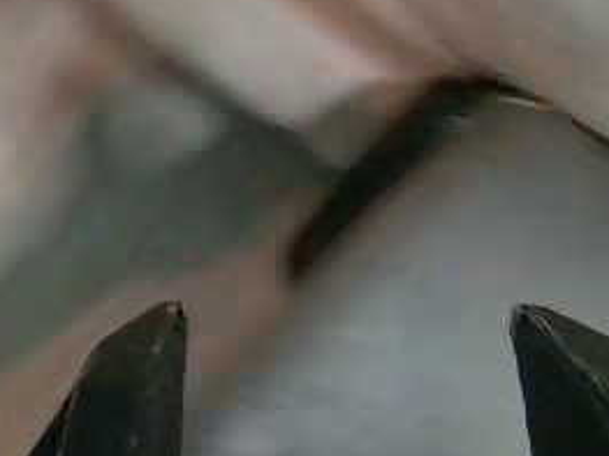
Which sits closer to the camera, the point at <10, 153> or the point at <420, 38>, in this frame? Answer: the point at <420, 38>
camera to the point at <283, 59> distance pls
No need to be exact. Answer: 300 millimetres
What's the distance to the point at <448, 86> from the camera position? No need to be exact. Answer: 246 millimetres
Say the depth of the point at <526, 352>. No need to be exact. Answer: 109 millimetres
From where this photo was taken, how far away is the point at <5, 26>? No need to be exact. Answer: 576 millimetres
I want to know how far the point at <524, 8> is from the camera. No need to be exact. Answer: 193 millimetres
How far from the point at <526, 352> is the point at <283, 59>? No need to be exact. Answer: 206 millimetres
